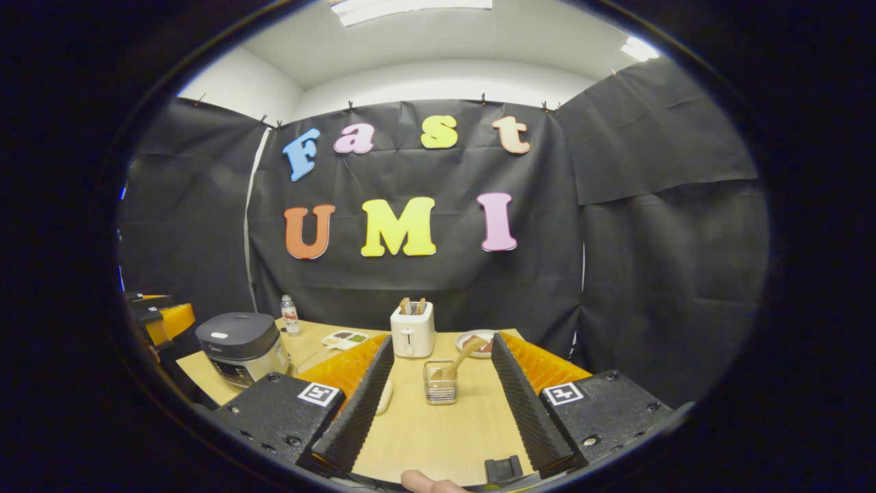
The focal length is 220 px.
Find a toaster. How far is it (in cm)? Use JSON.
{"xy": [412, 330], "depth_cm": 64.4}
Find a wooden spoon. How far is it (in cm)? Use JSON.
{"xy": [466, 351], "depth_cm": 41.6}
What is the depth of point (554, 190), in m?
0.99
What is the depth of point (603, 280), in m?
0.81
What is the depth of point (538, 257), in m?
0.98
